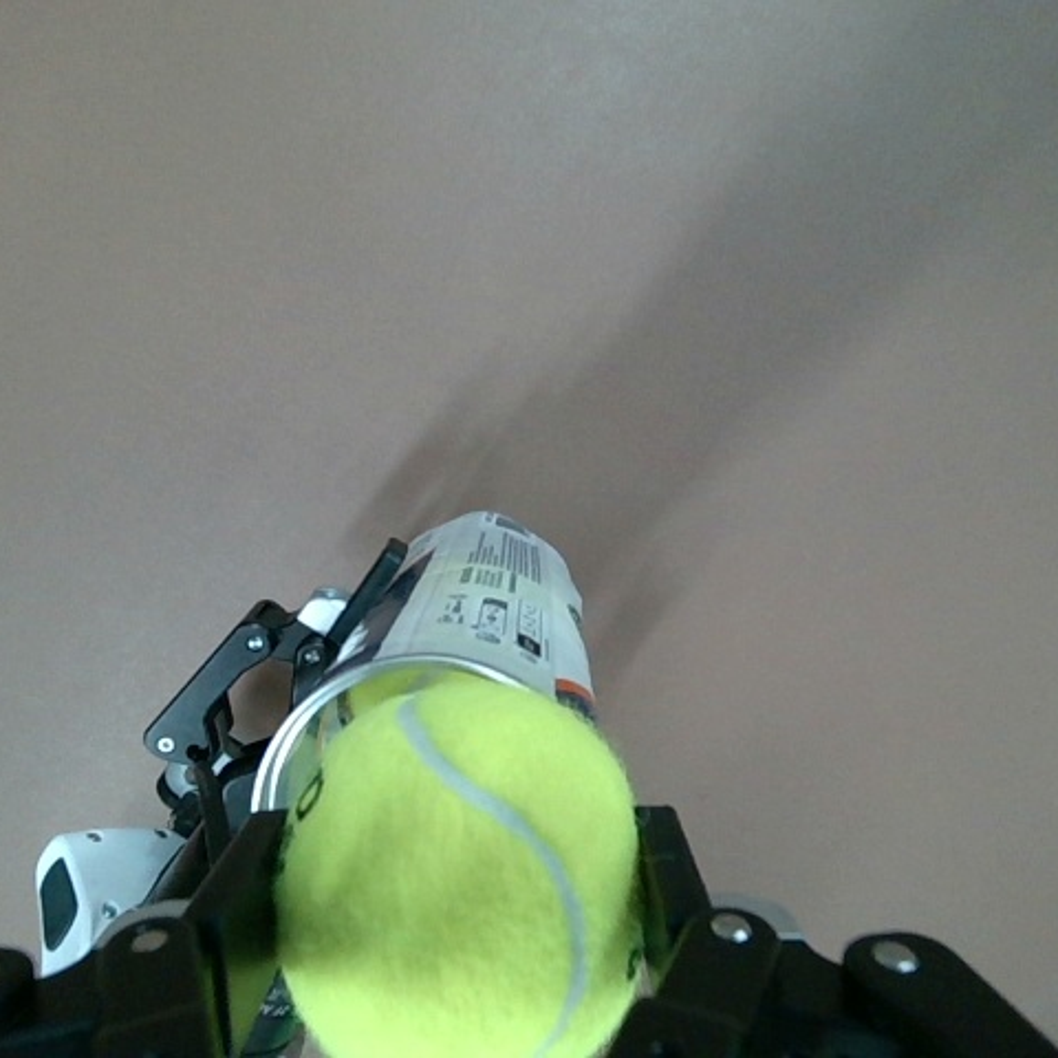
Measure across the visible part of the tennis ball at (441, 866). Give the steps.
Real span ≈ 5.6 cm
Endpoints: (283, 866), (635, 866)
Span in pixels = 635 - 283 = 352 px
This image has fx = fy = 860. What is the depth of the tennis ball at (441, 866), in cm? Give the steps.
Depth = focal length × real span / span in pixels = 860 × 5.6 / 352 = 13.7 cm
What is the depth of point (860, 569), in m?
0.409
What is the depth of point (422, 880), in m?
0.126
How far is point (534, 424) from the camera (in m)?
0.396
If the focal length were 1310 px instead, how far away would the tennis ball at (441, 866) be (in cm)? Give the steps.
Depth = focal length × real span / span in pixels = 1310 × 5.6 / 352 = 20.8 cm
